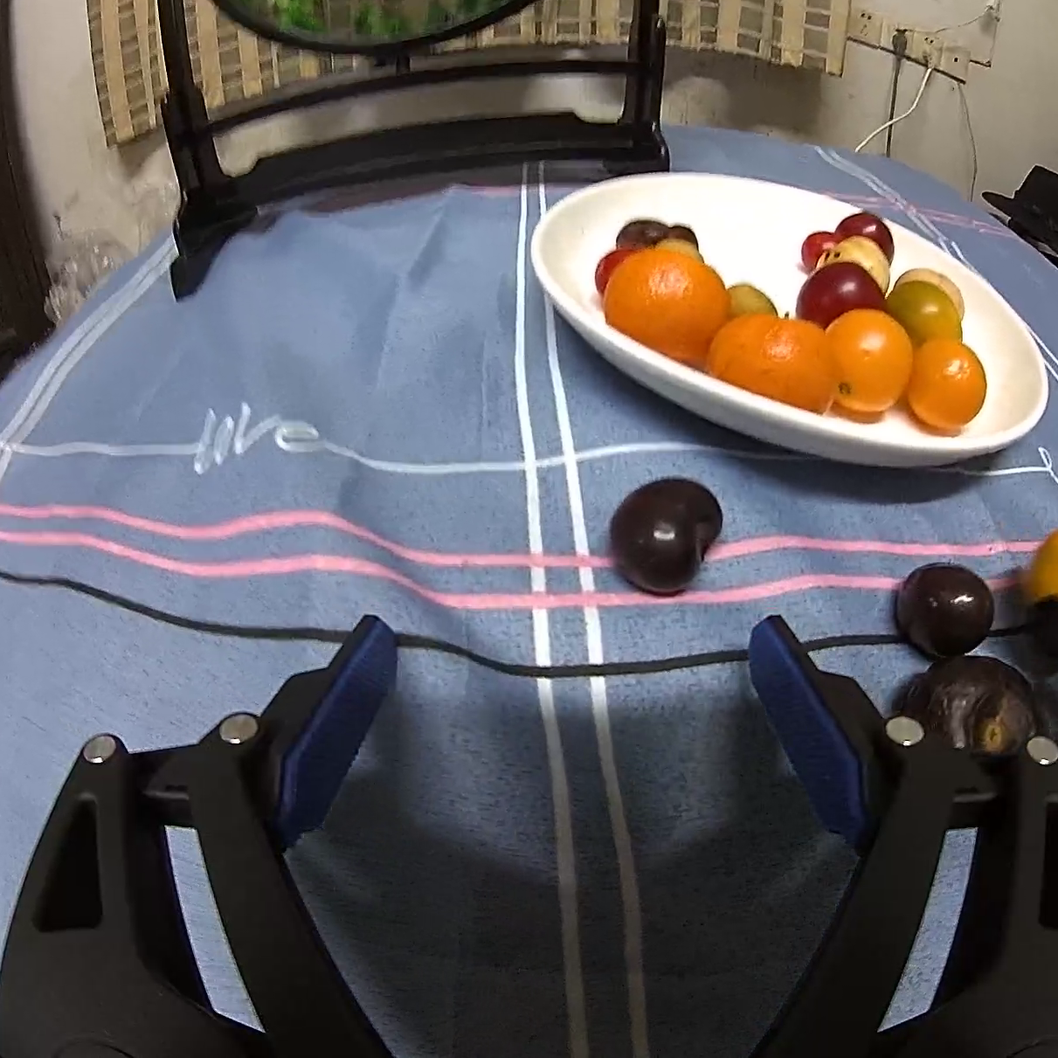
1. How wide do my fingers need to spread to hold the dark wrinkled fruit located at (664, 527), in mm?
26 mm
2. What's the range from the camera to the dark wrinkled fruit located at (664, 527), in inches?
5.3 in
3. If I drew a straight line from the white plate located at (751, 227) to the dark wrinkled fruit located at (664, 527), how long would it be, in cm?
24.2 cm
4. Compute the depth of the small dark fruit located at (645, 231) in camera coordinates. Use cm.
24.3 cm
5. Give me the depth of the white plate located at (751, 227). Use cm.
29.0 cm
